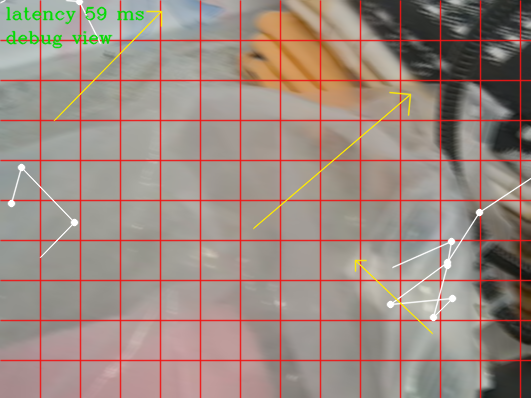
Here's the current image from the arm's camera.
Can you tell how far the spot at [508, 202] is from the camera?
The depth is 39.4cm.
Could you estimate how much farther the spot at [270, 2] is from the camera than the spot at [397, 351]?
About 60.3cm.
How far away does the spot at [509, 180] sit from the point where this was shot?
39.1cm, roughly.
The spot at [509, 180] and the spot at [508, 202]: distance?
Approximately 1.8cm.
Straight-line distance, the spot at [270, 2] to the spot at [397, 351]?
Estimated: 66.4cm.
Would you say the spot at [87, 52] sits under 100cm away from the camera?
Yes
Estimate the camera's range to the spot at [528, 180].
Close to 38.2cm.
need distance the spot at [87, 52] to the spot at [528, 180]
It's about 48.1cm.
